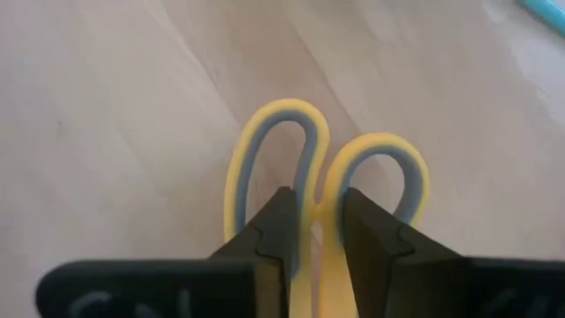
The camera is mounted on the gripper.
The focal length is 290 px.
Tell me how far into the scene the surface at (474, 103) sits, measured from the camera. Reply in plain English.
By my estimate, the surface at (474, 103) is 14.4 centimetres from the camera.

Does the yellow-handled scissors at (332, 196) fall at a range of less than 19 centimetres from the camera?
yes

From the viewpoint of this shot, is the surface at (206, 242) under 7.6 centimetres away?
no

